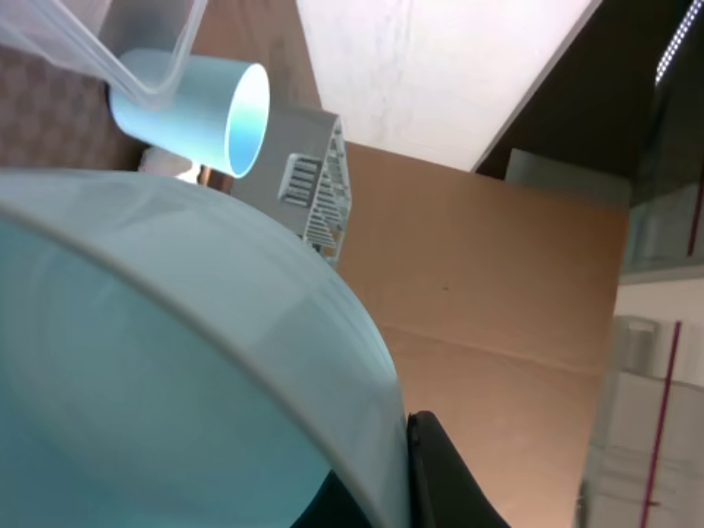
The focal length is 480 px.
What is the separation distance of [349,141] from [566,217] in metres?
0.557

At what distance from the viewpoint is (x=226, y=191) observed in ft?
1.888

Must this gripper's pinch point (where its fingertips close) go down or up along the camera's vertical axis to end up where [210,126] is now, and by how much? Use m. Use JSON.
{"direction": "up", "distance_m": 0.118}

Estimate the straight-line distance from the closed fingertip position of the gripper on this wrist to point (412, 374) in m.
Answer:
1.033

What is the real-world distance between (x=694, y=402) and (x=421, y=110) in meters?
3.120

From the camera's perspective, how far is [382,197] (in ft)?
3.732

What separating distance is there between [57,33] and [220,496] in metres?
0.142

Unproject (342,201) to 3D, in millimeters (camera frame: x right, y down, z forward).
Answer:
(-18, -131, 1009)

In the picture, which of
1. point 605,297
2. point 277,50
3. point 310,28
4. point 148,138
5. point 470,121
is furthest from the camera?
point 605,297

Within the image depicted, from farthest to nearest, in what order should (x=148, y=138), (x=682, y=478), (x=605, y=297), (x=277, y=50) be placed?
(x=682, y=478), (x=605, y=297), (x=277, y=50), (x=148, y=138)

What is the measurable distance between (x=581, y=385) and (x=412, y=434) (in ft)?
3.779

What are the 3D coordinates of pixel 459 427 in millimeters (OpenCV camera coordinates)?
(250, 378, 1079)

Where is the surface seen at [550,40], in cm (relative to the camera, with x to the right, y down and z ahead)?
(26.0, -29.3, 59.9)

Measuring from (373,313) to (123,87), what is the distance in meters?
0.960

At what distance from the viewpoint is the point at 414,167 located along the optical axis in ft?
3.752

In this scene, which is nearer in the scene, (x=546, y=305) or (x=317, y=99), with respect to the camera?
(x=317, y=99)

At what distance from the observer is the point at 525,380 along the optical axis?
1082mm

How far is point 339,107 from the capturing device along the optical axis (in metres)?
0.968

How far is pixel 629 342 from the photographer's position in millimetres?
3060

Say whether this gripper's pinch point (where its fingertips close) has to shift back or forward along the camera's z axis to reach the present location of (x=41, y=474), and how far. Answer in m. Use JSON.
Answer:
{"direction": "forward", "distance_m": 0.026}

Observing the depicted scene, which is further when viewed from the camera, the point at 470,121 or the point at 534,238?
the point at 534,238

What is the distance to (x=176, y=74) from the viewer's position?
19.9cm

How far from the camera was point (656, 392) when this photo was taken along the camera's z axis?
2.984m

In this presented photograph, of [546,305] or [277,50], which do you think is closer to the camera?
[277,50]

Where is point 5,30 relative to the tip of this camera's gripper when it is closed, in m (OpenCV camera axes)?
(-0.122, -0.111, 0.073)

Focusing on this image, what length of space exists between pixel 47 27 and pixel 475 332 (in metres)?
1.048

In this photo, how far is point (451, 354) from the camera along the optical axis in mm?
1095
